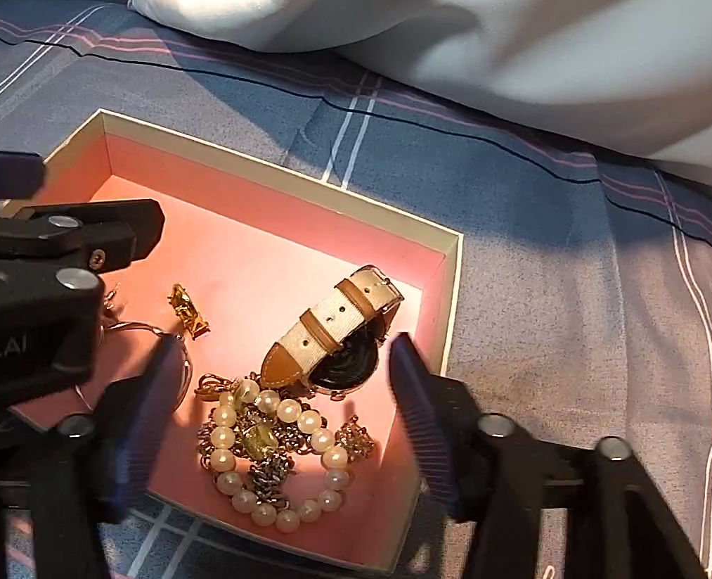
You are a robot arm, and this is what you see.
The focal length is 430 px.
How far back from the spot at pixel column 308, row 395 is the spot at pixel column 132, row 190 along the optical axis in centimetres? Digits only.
4
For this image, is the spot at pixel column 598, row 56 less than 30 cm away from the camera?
yes
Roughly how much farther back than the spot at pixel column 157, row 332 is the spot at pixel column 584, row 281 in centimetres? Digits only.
7
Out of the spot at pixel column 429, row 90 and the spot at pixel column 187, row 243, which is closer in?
spot at pixel column 187, row 243
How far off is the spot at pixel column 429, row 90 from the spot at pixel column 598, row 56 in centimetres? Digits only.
14
